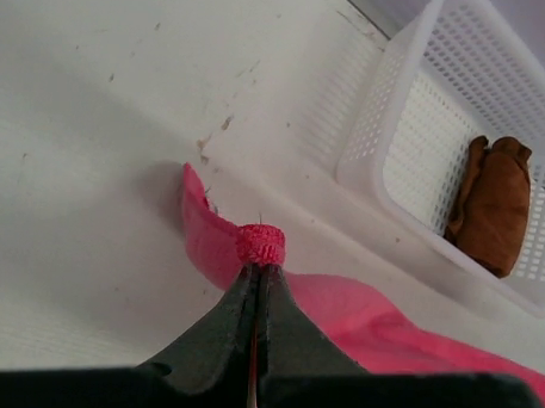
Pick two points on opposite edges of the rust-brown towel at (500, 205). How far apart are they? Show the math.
Actual size ≈ 8.8 cm
Endpoints: (458, 193), (527, 213)
Apparent size = √((527 - 458)² + (213 - 193)²) = 72 px
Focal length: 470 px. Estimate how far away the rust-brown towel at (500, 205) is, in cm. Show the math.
Distance = focal length × actual size / apparent size = 470 × 8.8 / 72 = 57.4 cm
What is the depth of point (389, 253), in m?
0.55
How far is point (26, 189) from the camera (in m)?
0.34
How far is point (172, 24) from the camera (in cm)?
40.4
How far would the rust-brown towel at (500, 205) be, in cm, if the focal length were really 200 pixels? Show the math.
Distance = focal length × actual size / apparent size = 200 × 8.8 / 72 = 24.4 cm
